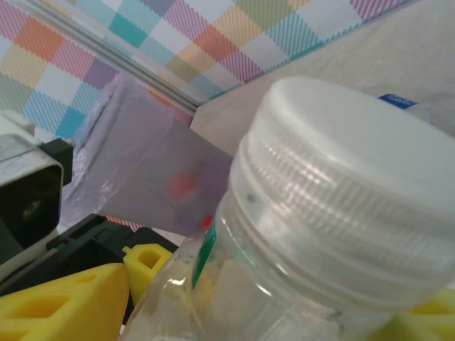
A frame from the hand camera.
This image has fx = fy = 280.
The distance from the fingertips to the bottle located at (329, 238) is 2.0 inches.
